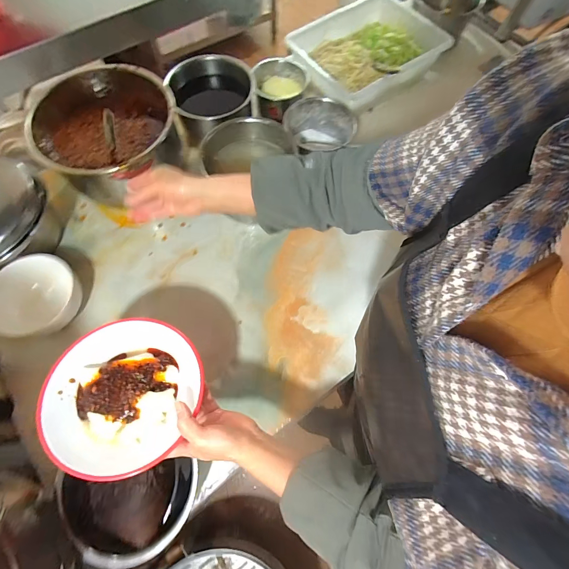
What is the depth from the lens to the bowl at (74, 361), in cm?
42.9
